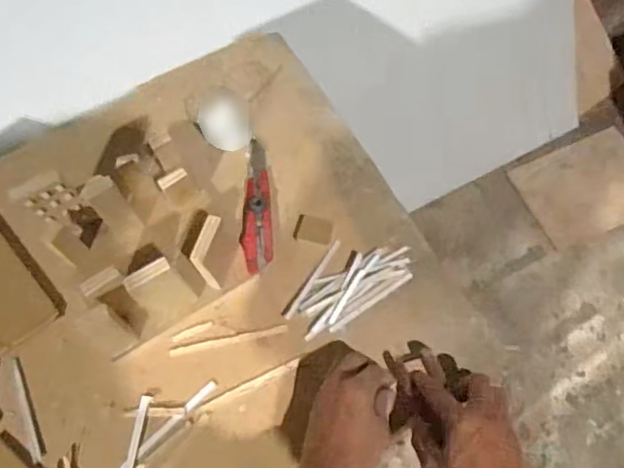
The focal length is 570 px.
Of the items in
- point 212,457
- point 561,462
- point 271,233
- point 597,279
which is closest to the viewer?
point 212,457

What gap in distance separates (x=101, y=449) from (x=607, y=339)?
111.8 centimetres

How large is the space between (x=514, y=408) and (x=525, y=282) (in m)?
0.281

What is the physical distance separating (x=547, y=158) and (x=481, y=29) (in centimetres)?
35.8

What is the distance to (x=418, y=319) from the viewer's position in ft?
1.989

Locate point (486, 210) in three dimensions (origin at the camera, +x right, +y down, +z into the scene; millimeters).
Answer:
(417, -56, 1372)

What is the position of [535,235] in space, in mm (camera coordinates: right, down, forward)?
(527, 2, 1352)

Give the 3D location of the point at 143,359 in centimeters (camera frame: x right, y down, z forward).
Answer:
(-16.9, 12.6, 57.7)

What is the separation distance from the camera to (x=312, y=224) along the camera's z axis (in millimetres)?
637

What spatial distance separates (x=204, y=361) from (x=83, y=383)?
12.0 cm

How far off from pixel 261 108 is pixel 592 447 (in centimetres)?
99.3

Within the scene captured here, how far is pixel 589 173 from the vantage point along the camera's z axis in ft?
4.644

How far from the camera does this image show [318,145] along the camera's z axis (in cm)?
68.6

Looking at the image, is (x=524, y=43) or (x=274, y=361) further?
(x=524, y=43)

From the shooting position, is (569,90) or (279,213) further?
(569,90)

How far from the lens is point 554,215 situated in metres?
1.376

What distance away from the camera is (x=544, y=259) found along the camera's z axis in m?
1.332

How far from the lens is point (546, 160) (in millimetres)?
1427

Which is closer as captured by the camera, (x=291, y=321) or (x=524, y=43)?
(x=291, y=321)

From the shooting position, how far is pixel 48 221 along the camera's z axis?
57.6cm

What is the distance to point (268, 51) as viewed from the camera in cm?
74.3

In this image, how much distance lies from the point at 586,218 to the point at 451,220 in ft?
1.090

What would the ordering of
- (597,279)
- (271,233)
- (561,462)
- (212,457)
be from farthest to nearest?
1. (597,279)
2. (561,462)
3. (271,233)
4. (212,457)
